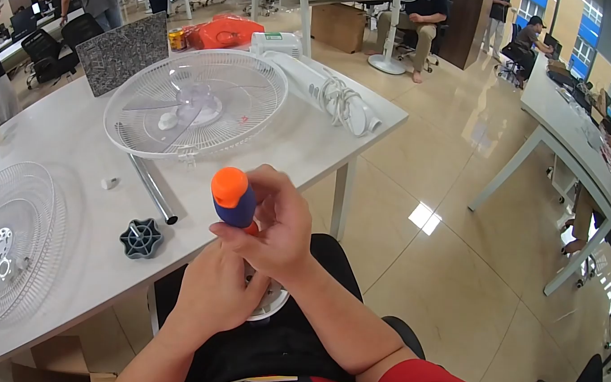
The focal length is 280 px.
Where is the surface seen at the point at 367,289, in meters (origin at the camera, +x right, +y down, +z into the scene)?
(0.295, 0.443, 1.184)

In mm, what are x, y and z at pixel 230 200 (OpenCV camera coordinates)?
(-53, 7, 190)

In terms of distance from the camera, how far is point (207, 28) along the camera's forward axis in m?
0.85

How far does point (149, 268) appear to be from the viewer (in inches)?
14.63

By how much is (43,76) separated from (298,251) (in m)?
3.25

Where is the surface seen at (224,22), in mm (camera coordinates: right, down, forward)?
(-277, -630, 856)

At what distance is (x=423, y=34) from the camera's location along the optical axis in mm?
2286

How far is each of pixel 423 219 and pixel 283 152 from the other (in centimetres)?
119.3

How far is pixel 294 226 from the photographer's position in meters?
0.25

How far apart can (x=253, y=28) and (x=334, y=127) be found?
610 millimetres

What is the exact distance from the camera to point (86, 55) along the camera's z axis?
52.9cm

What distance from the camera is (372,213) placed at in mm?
1423

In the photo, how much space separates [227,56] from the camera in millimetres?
736

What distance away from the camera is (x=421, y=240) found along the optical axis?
1.40 meters

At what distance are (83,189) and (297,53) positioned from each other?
0.69 meters

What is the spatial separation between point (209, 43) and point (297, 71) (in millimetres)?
423

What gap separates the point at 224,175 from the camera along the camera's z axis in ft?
0.62
